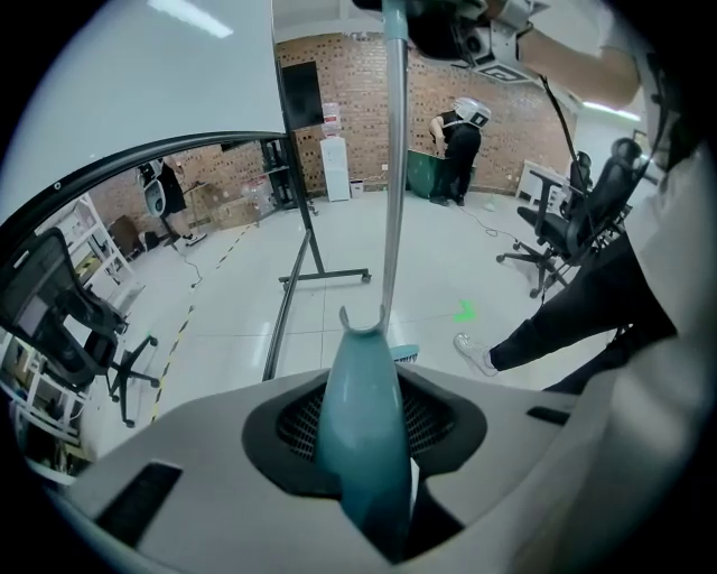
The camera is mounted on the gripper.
<question>How far off is the spot at pixel <379, 149> from whoever took this picture (m)?</question>
<answer>2.08 m</answer>
<question>How far off is the spot at pixel <283, 354> from whoever took this picture (m)?</question>
<answer>0.74 m</answer>
<question>How far off is the spot at pixel <287, 193> from whoever took this picture (m)?</question>
<answer>2.11 m</answer>
<question>How far off is the spot at pixel <468, 274> from whoever took this picture (m)?</question>
<answer>1.05 m</answer>
<question>How far off is the spot at pixel <224, 271> from whoever took this picture (m)?</question>
<answer>1.26 m</answer>
<question>How far off is the spot at pixel <438, 250> from whoever took this picture (m)?</question>
<answer>1.26 m</answer>
